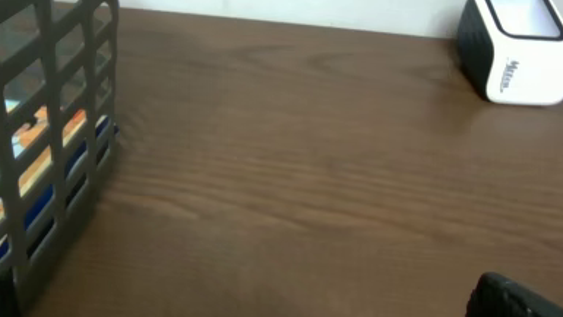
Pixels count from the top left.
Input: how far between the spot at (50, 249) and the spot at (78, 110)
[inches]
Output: 3.2 in
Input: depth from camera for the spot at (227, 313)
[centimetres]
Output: 27.3 cm
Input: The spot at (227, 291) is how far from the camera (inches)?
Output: 11.2 in
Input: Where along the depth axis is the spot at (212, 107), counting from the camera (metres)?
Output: 0.431 m
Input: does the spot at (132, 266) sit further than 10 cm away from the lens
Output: Yes
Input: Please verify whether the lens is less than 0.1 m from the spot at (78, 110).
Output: No
